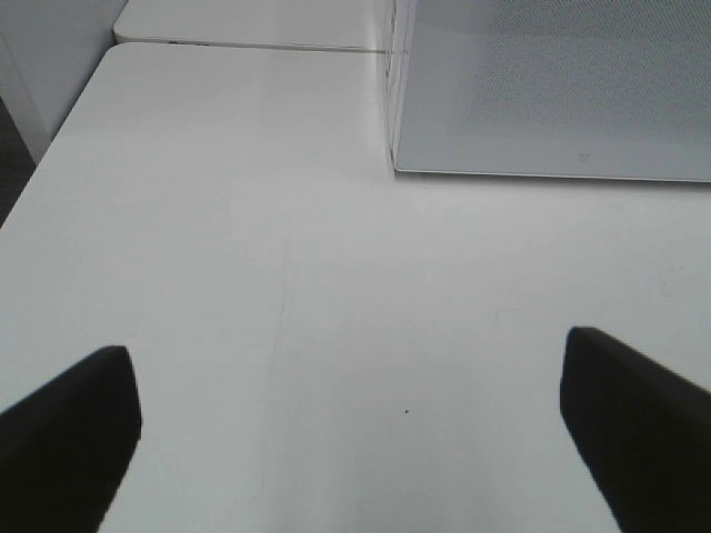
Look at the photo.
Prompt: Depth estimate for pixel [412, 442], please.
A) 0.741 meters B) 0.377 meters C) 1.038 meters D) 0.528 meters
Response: B

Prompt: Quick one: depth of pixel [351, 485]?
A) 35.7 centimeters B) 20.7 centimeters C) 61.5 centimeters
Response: A

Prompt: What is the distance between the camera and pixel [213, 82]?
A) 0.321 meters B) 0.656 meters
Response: B

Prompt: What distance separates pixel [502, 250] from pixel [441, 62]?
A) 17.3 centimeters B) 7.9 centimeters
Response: A

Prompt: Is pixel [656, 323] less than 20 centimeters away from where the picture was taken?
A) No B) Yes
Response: A

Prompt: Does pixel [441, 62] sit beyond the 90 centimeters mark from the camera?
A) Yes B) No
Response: B

